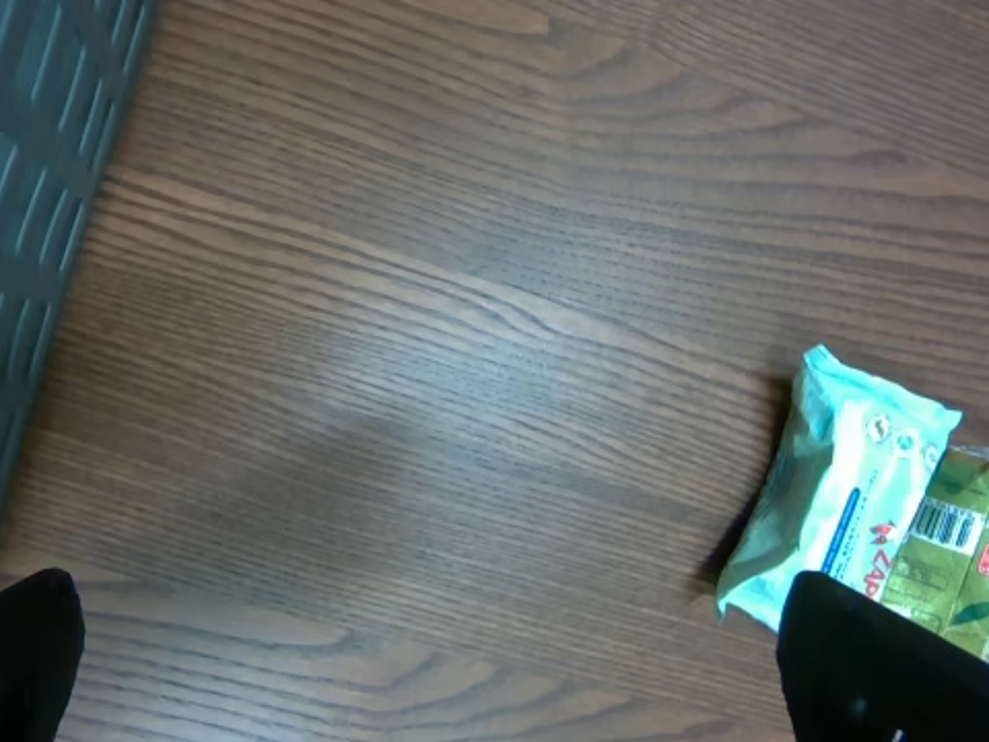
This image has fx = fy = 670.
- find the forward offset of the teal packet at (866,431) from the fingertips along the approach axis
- 17.1 centimetres or so.
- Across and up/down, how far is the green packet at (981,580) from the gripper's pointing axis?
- Go 24.8 centimetres to the right and 13.8 centimetres down.
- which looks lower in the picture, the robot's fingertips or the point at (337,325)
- The robot's fingertips are lower in the picture.
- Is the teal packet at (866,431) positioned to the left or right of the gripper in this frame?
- Pretty sure it's right.
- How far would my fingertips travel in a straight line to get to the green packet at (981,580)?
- My estimate: 32.2 centimetres.
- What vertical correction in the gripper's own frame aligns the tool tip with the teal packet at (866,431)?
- For the arm to point straight at the teal packet at (866,431), its up/down shift in the gripper's frame is 7.4 centimetres down.
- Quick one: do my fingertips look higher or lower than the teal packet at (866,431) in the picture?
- In the picture, the fingertips appear lower than the teal packet at (866,431).
